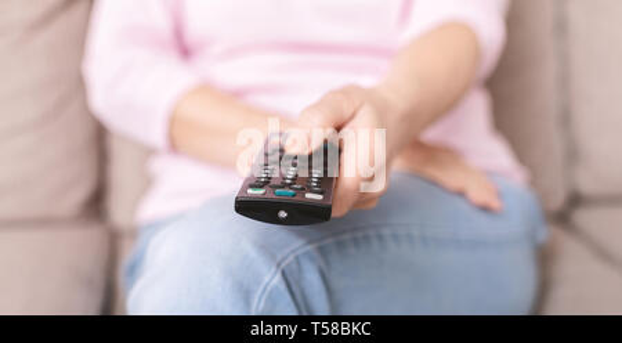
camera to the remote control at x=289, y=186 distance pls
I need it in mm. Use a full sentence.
From the viewpoint of this photo, the remote control at x=289, y=186 is 425 mm away.
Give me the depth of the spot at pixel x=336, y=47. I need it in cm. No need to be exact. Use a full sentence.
From where the picture was taken, the spot at pixel x=336, y=47 is about 62 cm away.
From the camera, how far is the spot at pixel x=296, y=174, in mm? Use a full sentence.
The spot at pixel x=296, y=174 appears at a camera distance of 435 mm.
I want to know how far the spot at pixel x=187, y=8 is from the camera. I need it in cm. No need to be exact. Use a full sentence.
Seen from the camera, the spot at pixel x=187, y=8 lies at a depth of 62 cm.
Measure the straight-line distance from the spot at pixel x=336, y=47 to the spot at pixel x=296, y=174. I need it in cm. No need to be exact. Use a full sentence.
In the real scene, the spot at pixel x=336, y=47 and the spot at pixel x=296, y=174 are separated by 21 cm, point to point.
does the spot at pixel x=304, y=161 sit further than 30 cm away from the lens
Yes
